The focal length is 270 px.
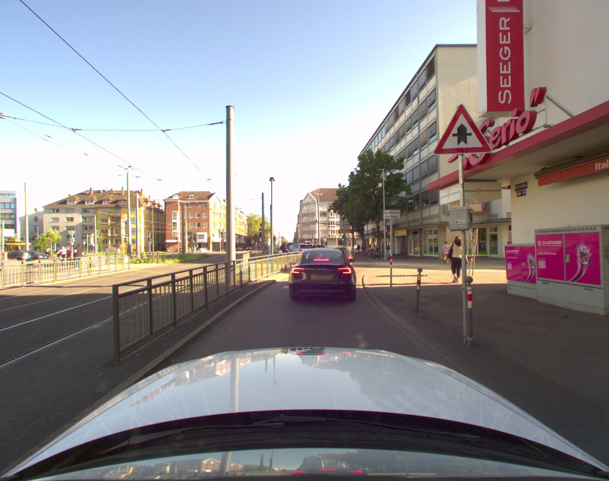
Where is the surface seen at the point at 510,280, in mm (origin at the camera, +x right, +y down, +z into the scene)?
(5761, 1125, 7764)

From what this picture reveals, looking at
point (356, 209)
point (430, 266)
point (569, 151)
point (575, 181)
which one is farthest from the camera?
point (356, 209)

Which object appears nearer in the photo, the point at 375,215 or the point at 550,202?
the point at 550,202

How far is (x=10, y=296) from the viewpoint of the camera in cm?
802

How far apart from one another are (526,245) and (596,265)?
1733mm

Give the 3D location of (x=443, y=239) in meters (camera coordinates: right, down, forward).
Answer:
(12.76, -0.10, 25.44)

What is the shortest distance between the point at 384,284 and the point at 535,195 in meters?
5.05

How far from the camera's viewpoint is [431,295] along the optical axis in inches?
308

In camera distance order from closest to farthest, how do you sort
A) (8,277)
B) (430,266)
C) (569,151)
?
(569,151) → (8,277) → (430,266)

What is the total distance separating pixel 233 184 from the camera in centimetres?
998

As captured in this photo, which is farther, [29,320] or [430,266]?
[430,266]

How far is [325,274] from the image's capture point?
22.9 ft

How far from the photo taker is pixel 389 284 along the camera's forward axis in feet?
33.3

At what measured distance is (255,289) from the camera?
340 inches

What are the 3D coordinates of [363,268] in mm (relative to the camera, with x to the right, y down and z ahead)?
(3592, 1694, 16842)

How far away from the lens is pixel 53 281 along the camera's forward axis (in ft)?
36.1

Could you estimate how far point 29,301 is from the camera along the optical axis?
23.8 ft

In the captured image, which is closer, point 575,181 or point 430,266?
point 575,181

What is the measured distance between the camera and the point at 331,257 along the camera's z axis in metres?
7.04

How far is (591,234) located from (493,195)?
9.89 feet

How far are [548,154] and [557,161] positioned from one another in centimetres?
86

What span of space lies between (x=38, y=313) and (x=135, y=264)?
1681 cm

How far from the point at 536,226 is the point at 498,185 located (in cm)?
162
